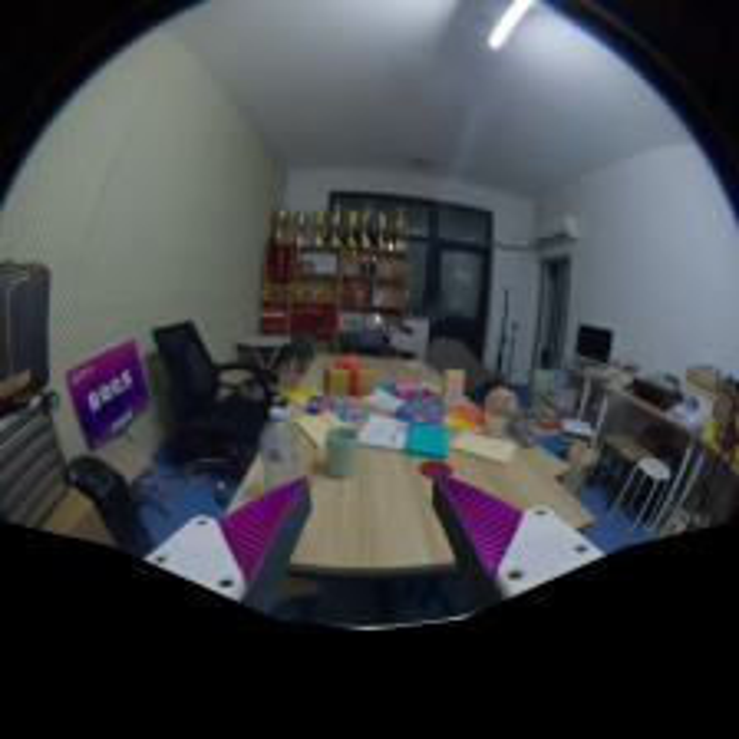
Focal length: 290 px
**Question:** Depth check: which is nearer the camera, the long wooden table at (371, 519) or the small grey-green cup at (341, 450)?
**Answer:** The long wooden table

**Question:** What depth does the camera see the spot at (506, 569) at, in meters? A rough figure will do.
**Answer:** 0.06 meters

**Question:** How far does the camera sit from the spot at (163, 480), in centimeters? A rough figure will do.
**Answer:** 141 centimeters

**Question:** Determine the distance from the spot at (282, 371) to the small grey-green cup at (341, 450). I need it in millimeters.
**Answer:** 2681 millimeters

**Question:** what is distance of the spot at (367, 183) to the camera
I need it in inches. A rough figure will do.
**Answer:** 134 inches

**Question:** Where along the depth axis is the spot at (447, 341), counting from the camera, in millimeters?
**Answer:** 3531 millimeters

